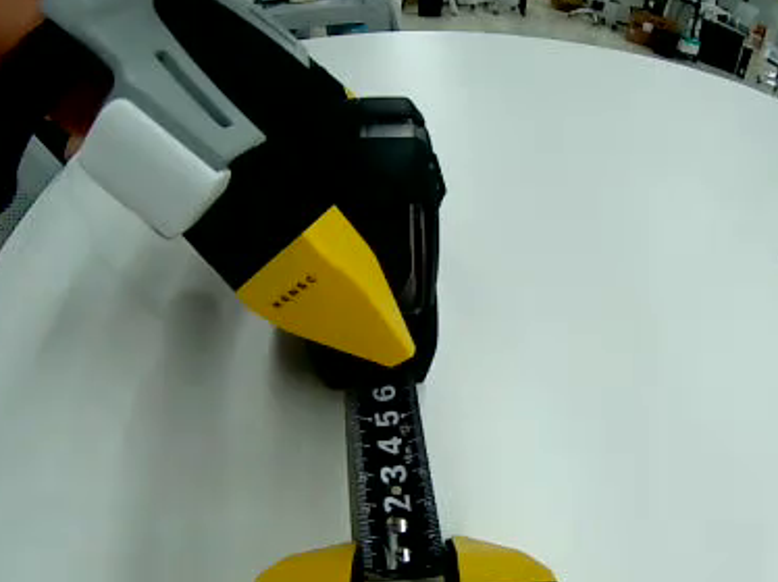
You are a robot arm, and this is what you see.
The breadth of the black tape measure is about 2.3 centimeters.
